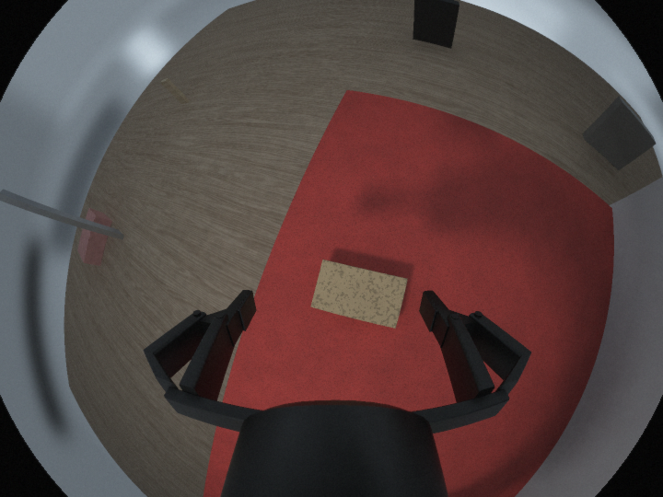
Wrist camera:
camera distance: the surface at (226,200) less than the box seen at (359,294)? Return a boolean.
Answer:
False
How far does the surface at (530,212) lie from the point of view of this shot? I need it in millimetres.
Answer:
Roughly 286 mm.
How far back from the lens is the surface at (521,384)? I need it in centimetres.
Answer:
About 23.6 cm from the camera.
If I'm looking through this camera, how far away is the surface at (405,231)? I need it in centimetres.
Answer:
The depth is 32.4 cm.
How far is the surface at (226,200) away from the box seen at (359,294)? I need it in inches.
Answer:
52.4 in or so.
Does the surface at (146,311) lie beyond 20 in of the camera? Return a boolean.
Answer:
True
